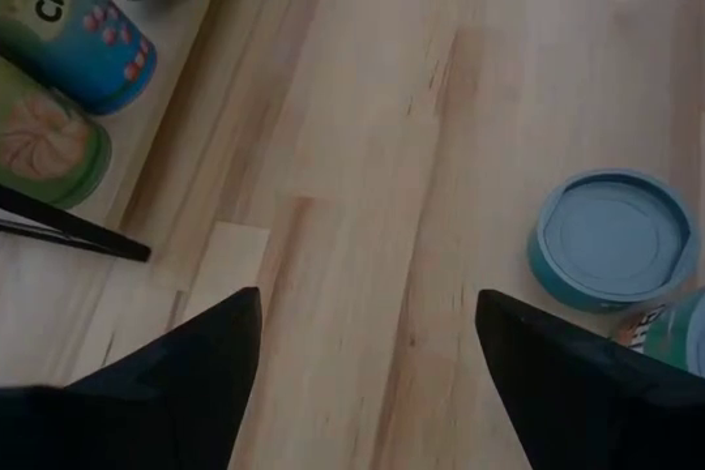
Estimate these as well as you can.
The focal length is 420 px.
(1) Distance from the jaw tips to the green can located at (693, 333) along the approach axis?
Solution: 0.7 in.
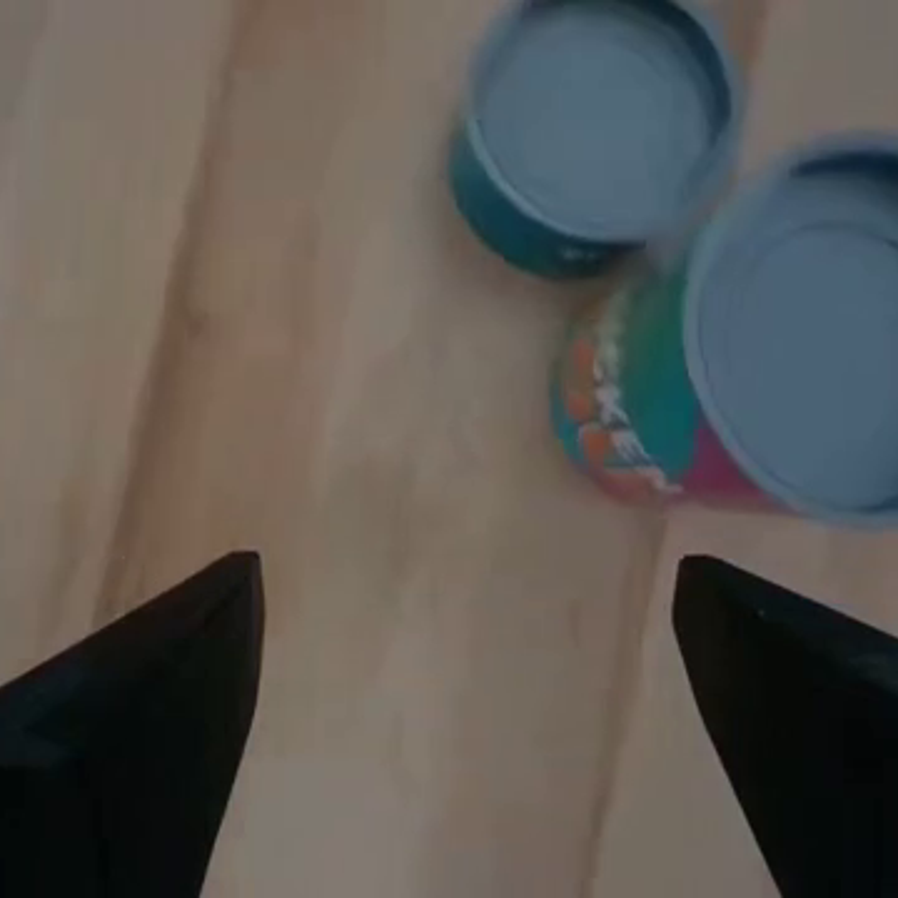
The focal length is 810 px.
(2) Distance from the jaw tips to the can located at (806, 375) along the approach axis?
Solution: 1.6 in.
